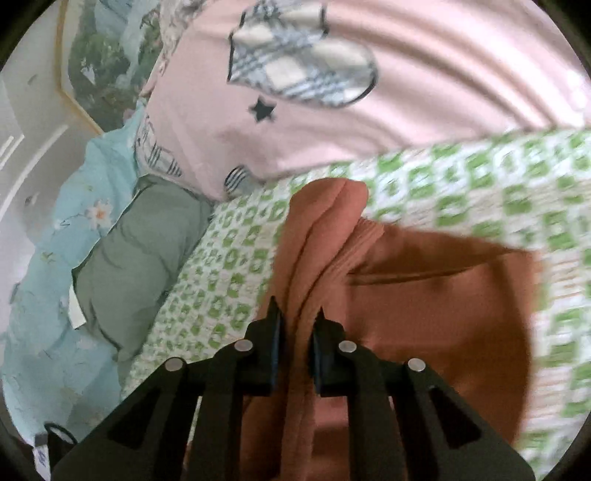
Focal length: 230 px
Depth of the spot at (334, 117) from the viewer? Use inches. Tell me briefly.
From where the picture was taken, the spot at (334, 117) is about 11.1 in away.
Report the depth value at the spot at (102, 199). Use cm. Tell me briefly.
From where the picture was taken, the spot at (102, 199) is about 54.2 cm away.
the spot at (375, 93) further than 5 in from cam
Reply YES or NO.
YES
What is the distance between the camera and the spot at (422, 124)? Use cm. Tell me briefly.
Looking through the camera, the spot at (422, 124) is about 23.6 cm away.
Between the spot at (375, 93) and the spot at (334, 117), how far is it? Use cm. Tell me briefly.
Taking depth into account, the spot at (334, 117) and the spot at (375, 93) are 7.1 cm apart.
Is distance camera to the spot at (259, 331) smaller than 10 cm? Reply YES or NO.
YES
